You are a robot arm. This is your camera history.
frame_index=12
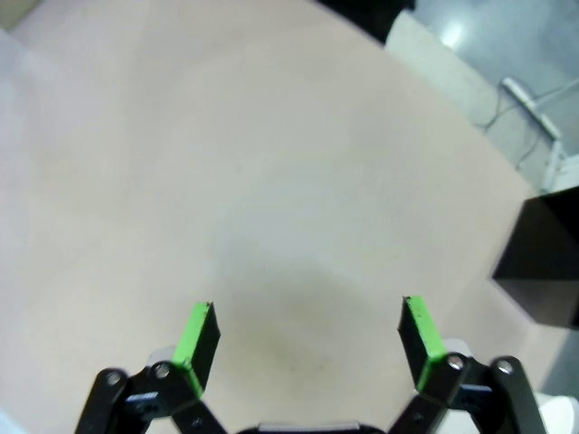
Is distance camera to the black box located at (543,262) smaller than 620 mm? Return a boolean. true
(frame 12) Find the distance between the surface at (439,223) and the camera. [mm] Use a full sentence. From the lens, the surface at (439,223) is about 314 mm away.
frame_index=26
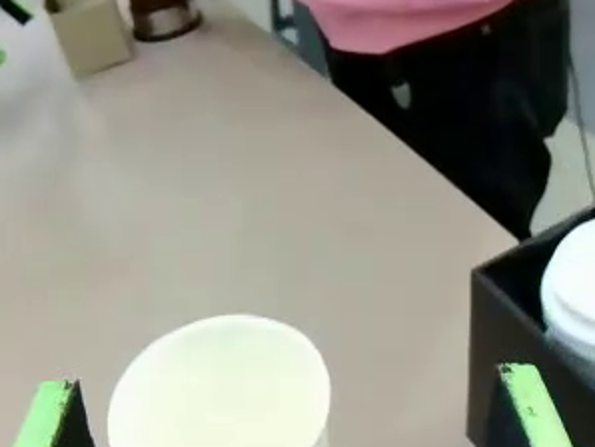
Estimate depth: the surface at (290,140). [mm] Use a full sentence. The surface at (290,140) lies at roughly 698 mm from the camera.
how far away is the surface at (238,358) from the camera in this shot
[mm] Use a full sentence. Looking through the camera, the surface at (238,358) is about 311 mm away.
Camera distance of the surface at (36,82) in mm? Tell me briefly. The depth at the surface at (36,82) is 905 mm.
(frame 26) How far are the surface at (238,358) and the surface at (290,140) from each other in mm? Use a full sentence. Between the surface at (238,358) and the surface at (290,140), the distance is 412 mm.
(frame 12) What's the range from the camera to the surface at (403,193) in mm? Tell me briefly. The surface at (403,193) is at a depth of 312 mm.
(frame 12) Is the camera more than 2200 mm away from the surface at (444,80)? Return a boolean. false
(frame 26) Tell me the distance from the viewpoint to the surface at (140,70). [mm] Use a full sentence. Relative to the camera, the surface at (140,70) sits at a depth of 871 mm.
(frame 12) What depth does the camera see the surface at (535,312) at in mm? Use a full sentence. The distance from the camera to the surface at (535,312) is 299 mm.
